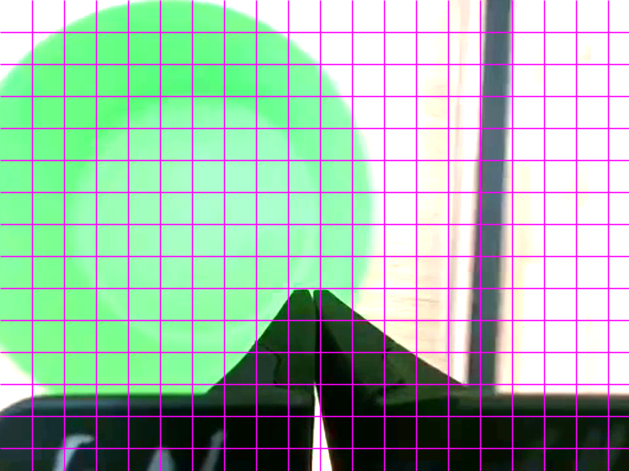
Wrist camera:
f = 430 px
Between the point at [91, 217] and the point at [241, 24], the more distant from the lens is the point at [91, 217].
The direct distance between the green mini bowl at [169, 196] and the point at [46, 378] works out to 7.5cm.
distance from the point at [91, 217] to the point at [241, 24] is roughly 8.8cm
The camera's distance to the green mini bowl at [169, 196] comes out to 15.9cm.
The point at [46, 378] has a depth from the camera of 11.3cm.
